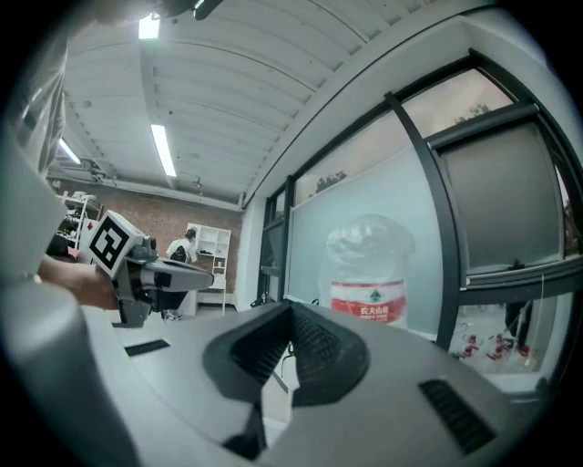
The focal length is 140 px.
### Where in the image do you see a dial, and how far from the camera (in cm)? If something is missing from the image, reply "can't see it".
can't see it

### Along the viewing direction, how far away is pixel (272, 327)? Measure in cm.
Roughly 8.0 cm.

